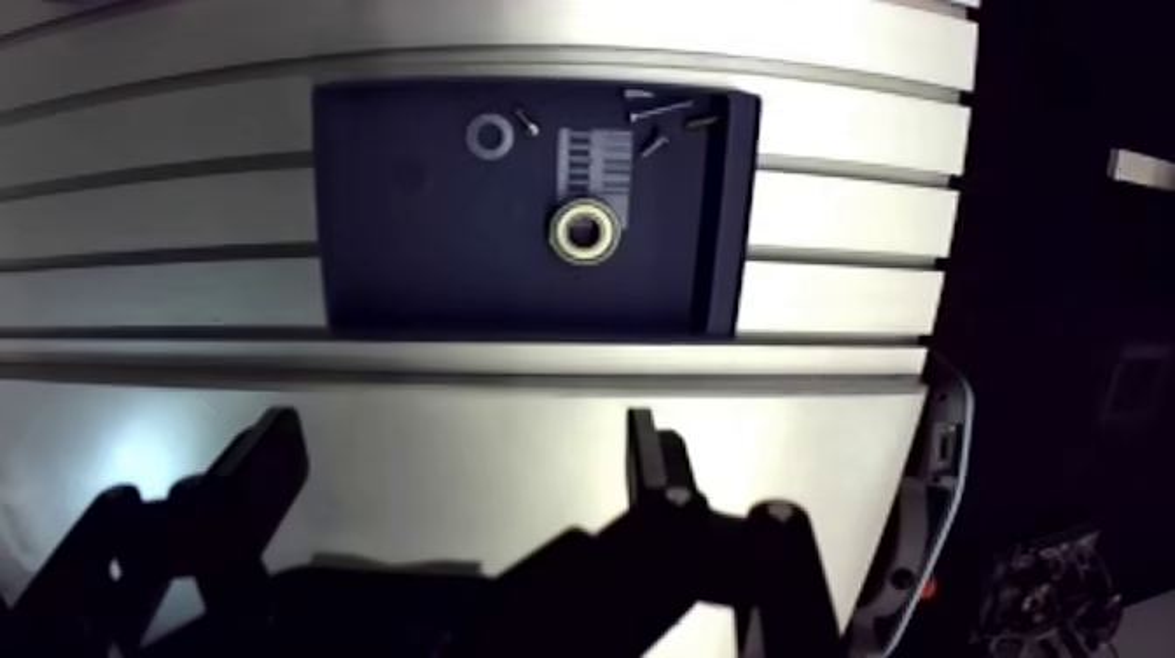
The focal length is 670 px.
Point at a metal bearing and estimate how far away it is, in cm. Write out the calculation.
Pixel: (584, 217)
Edges: (549, 232), (619, 232)
Apparent size = 619 − 549 = 70 px
Actual size ≈ 3.4 cm
Depth = focal length × actual size / apparent size = 670 × 3.4 / 70 = 32.5 cm
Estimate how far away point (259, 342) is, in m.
0.365
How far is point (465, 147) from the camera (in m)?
0.316
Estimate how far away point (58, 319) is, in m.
0.350
